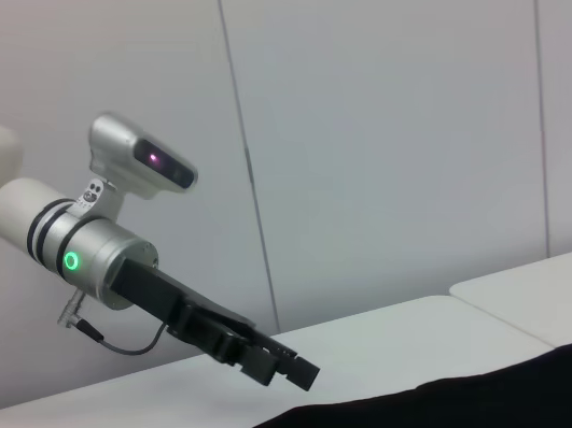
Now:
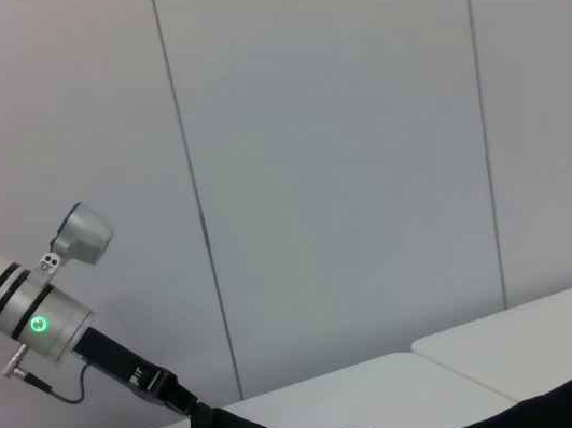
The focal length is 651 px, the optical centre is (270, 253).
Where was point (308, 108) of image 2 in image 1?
[360, 43]
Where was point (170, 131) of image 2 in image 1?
[219, 64]
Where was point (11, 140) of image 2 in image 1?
[64, 67]
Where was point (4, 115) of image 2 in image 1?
[58, 42]
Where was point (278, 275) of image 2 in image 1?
[320, 214]
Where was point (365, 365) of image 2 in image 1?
[402, 305]
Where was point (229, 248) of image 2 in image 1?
[273, 185]
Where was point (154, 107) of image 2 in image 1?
[204, 38]
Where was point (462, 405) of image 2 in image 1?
[498, 347]
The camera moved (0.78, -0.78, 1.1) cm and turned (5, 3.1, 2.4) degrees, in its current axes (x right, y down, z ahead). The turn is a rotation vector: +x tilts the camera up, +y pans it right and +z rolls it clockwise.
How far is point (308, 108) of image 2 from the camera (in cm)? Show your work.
Match in image 1: (360, 43)
Lens distortion: small
With the camera's turn undone = (360, 43) rotated by (-5, -3.1, -2.4) degrees = (315, 102)
Parallax in x = 315 - 308 = 7 px, too small to triangulate
Depth ~ 82.3 cm
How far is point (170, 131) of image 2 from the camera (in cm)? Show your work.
Match in image 1: (219, 64)
Lens distortion: small
With the camera's turn undone = (219, 64) rotated by (-5, -3.1, -2.4) degrees = (178, 126)
Parallax in x = 178 - 170 = 8 px, too small to triangulate
Depth ~ 78.5 cm
